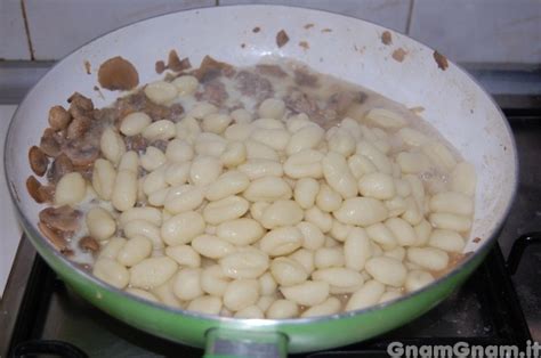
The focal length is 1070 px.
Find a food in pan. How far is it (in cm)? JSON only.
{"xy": [253, 194], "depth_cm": 58.0}
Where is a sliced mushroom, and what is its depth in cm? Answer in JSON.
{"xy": [61, 218], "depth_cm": 59.3}
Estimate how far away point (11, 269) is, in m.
0.617
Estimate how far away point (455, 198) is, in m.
0.611
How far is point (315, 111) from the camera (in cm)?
67.5
